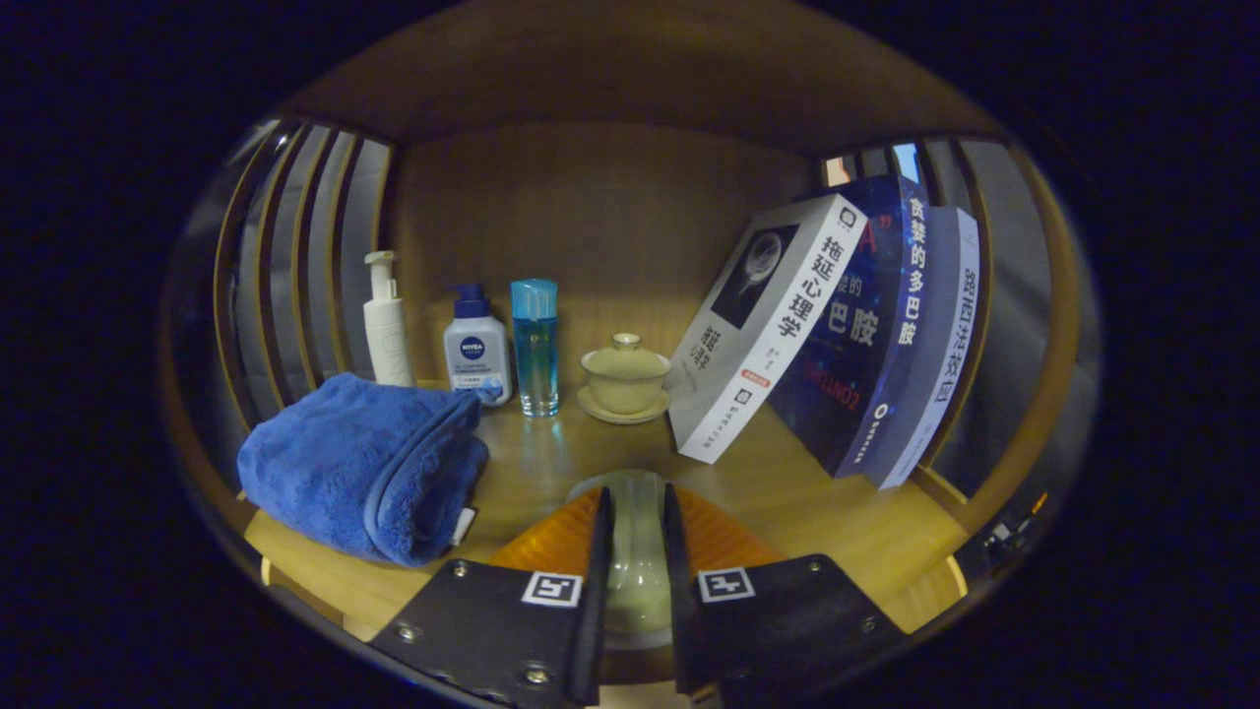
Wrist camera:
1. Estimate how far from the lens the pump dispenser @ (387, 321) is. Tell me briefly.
It's about 23.7 cm away.
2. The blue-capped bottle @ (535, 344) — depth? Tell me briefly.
About 26.9 cm from the camera.
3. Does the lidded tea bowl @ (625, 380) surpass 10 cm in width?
No.
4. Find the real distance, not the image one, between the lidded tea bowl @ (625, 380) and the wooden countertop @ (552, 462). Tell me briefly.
About 9.4 cm apart.
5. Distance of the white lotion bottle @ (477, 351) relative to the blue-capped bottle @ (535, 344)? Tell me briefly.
~6.2 cm
